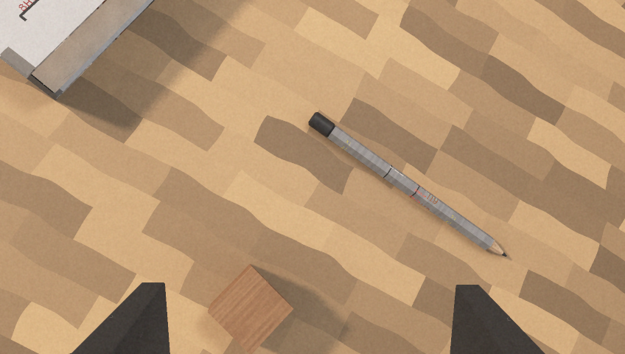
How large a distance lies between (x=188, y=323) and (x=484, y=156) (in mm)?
167

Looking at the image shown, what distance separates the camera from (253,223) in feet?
0.652

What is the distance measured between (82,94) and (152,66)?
3.3 cm

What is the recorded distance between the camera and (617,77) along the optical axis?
24.6cm

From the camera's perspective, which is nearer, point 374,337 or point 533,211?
point 374,337

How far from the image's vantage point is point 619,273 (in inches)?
8.96

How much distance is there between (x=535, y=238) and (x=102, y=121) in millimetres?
221

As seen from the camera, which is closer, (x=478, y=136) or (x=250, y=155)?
(x=250, y=155)

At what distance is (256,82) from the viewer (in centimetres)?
20.9

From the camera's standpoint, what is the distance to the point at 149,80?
0.200 meters

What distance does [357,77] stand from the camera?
219 mm

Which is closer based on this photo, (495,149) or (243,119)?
(243,119)

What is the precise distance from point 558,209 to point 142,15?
0.233 metres

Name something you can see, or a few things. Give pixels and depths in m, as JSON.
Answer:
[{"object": "pencil", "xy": [404, 183], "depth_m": 0.207}, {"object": "cube", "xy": [250, 309], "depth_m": 0.170}]

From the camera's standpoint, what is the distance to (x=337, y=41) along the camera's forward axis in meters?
0.220

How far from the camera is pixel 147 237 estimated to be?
0.623 ft

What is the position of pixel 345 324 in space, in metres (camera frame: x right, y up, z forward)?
(0.015, -0.069, 0.199)

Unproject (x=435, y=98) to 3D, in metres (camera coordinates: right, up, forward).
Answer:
(0.065, 0.041, 0.224)
